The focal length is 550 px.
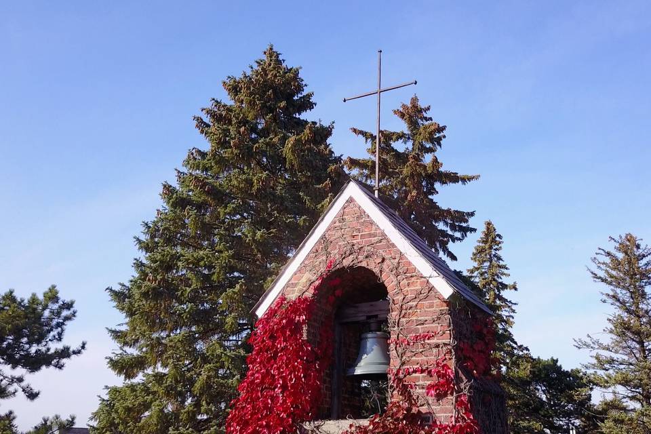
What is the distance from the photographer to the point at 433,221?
19.6 meters

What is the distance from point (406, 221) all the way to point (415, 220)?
2.53ft

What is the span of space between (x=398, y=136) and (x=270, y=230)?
7826 mm

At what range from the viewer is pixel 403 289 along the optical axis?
6383 millimetres

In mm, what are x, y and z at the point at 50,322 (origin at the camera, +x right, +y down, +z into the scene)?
(-11971, 4590, 24125)

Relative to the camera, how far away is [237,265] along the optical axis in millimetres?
14875

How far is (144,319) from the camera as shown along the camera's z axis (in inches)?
576

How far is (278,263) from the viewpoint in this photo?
615 inches

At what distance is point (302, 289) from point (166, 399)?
7.86m

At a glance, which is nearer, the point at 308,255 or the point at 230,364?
the point at 308,255

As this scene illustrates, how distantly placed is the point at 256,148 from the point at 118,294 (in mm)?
5777

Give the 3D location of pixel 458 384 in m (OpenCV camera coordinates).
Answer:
(1.37, 1.73, 5.70)

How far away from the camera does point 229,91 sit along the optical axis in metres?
18.7

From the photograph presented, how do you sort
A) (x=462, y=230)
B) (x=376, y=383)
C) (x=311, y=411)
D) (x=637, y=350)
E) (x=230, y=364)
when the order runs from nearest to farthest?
(x=311, y=411) < (x=230, y=364) < (x=376, y=383) < (x=462, y=230) < (x=637, y=350)

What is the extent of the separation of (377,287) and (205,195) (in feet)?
30.4

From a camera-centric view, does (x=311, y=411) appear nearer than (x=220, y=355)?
Yes

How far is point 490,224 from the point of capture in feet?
99.4

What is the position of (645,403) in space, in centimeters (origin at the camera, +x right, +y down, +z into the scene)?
(1295, 754, 2244)

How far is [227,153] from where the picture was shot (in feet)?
54.1

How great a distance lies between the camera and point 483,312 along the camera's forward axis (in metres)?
7.18

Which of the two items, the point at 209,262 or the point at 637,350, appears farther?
the point at 637,350

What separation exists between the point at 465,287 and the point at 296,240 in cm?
874

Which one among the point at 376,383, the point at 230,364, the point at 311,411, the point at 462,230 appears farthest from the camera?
the point at 462,230
